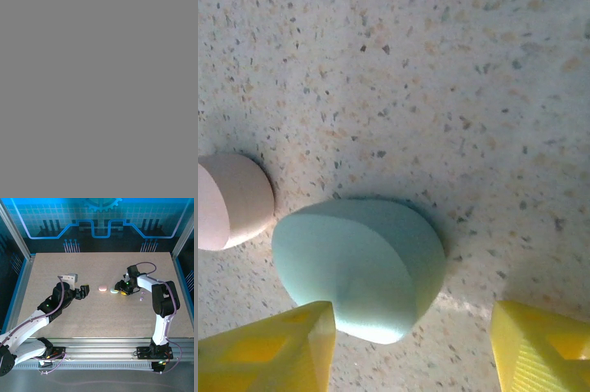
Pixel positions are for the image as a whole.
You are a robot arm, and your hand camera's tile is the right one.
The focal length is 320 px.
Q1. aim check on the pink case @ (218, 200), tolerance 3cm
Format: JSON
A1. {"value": false}

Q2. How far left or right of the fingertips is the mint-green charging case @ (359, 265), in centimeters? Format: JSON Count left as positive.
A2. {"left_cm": 1.5}

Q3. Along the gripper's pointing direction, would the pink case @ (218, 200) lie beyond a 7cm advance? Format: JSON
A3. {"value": false}

